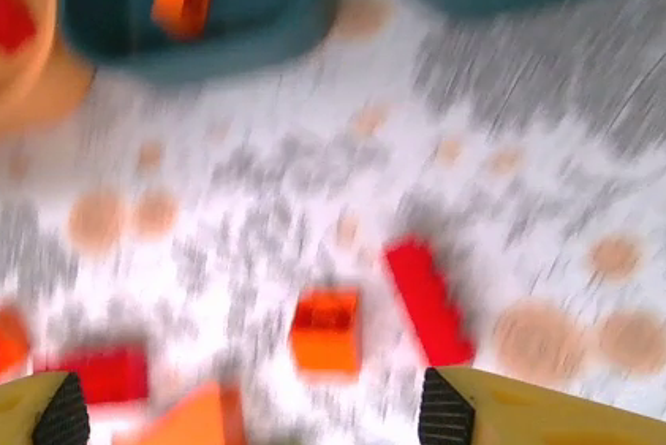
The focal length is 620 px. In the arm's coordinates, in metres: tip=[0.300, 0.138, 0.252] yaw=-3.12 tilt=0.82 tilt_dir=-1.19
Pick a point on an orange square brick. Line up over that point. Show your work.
Orange square brick: pixel (325, 338)
Going straight down, the gripper lands at: (421, 373)
Gap right in the picture ≈ -0.041 m
Gap up in the picture ≈ 0.018 m
Picture right, in the arm's axes = (cos(yaw), sin(yaw)) = (cos(-3.12), sin(-3.12)) = (-1.000, -0.022)
Picture up, in the arm's axes = (-sin(yaw), cos(yaw)) = (0.022, -1.000)
Move = gap right · picture right + gap up · picture up = -0.041 · (-1.000, -0.022) + 0.018 · (0.022, -1.000) = (0.041, -0.017) m
Goal = tip + move = (0.300, 0.138) + (0.041, -0.017) = (0.341, 0.121) m
Distance to move = √(0.041² + (-0.017)²) = 0.044 m
Lined up before the move (within 0.02 m)? 0.044 ≥ 0.02, so no
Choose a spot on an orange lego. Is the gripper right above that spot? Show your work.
Orange lego: pixel (181, 8)
Going straight down, the gripper lands at: (421, 373)
Gap right in the picture ≈ -0.116 m
Gap up in the picture ≈ 0.210 m
Picture right, in the arm's axes = (cos(yaw), sin(yaw)) = (cos(-3.12), sin(-3.12)) = (-1.000, -0.022)
Picture up, in the arm's axes = (-sin(yaw), cos(yaw)) = (0.022, -1.000)
Move = gap right · picture right + gap up · picture up = -0.116 · (-1.000, -0.022) + 0.210 · (0.022, -1.000) = (0.121, -0.207) m
Goal = tip + move = (0.300, 0.138) + (0.121, -0.207) = (0.421, -0.069) m
Distance to move = √(0.121² + (-0.207)²) = 0.240 m
Lined up (within 0.02 m)? 0.240 ≥ 0.02, so no
